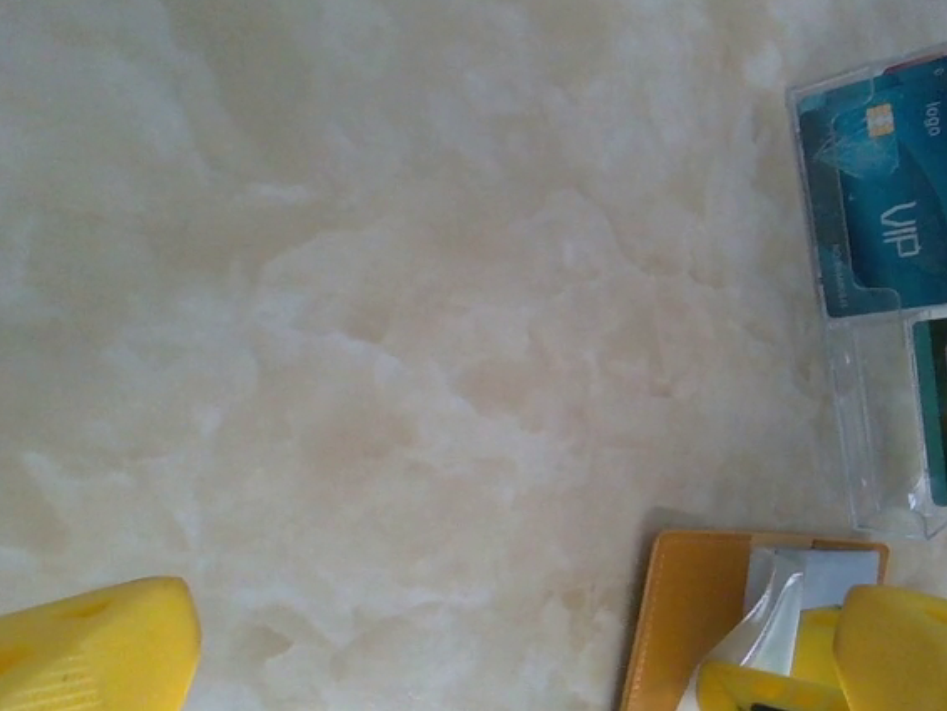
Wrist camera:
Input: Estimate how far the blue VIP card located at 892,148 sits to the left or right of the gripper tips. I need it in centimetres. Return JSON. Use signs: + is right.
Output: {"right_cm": 14.4}
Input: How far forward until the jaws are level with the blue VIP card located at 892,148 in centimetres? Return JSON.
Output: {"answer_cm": 19.4}
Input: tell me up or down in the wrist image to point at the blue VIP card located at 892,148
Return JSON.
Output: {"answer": "up"}
